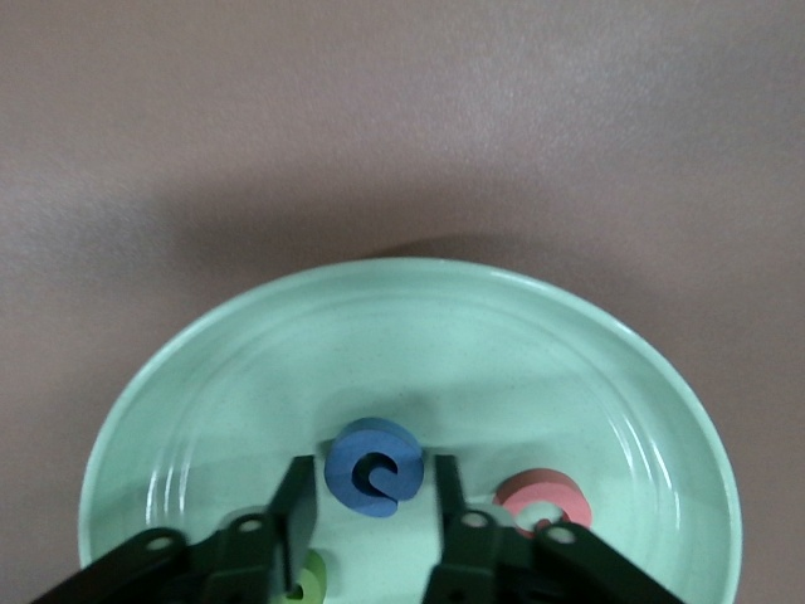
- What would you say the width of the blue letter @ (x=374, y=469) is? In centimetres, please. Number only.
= 3.1
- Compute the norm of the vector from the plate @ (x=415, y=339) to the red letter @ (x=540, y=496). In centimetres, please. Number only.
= 6.6
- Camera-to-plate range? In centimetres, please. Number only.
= 15.0
